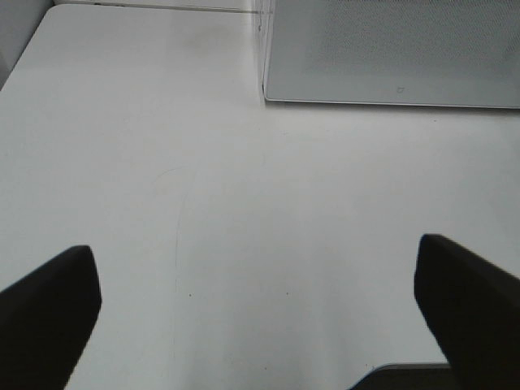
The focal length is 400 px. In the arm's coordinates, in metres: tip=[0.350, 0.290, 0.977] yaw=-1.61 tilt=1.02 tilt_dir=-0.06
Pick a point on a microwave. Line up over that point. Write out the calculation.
Microwave: pixel (369, 52)
Going straight down, the gripper lands: below the picture
Offset right in the picture ≈ 0.145 m
Offset up in the picture ≈ 0.367 m
Picture right, in the arm's axes = (cos(yaw), sin(yaw)) = (cos(-1.61), sin(-1.61)) = (-0.039, -0.999)
Picture up, in the arm's axes = (-sin(yaw), cos(yaw)) = (0.999, -0.039)
Move = offset right × picture right + offset up × picture up = 0.145 × (-0.039, -0.999) + 0.367 × (0.999, -0.039) = (0.361, -0.159) m
Goal = tip + move = (0.350, 0.290) + (0.361, -0.159) = (0.711, 0.131) m
Distance to move = √(0.361² + (-0.159)²) = 0.394 m
Lined up before the move (within 0.02 m)? 0.394 ≥ 0.02, so no
